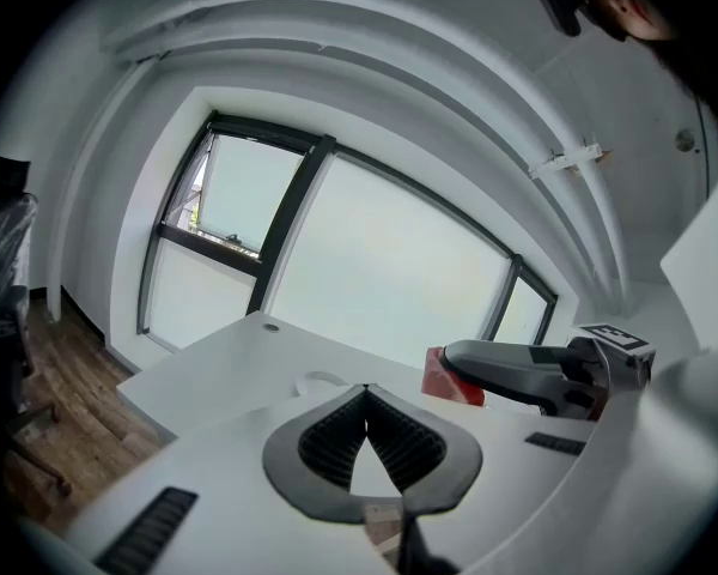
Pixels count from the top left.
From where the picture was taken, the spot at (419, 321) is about 1.15 meters away.
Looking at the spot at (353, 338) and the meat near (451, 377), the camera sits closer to the meat near (451, 377).
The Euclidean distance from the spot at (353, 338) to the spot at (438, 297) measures 0.63 meters.
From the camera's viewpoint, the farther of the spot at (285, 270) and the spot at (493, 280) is the spot at (493, 280).
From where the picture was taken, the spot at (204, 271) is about 0.94 meters away.
